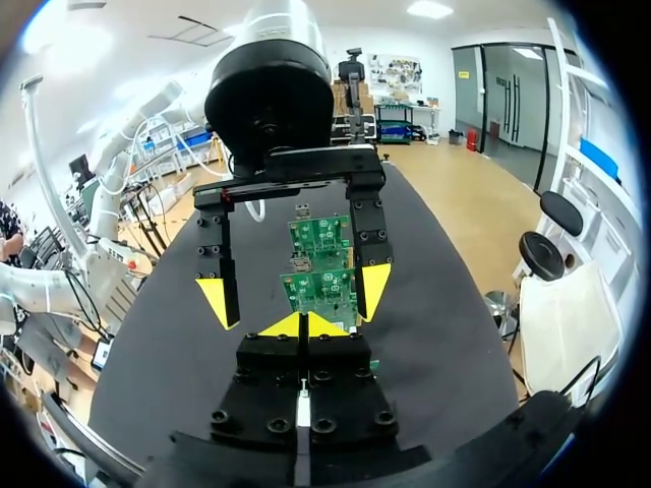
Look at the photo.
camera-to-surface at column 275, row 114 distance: 94 mm
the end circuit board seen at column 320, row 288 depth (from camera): 184 mm
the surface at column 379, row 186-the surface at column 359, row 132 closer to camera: The surface at column 379, row 186
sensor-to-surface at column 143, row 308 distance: 327 mm
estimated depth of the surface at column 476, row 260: 1215 mm
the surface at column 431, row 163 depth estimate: 2598 mm
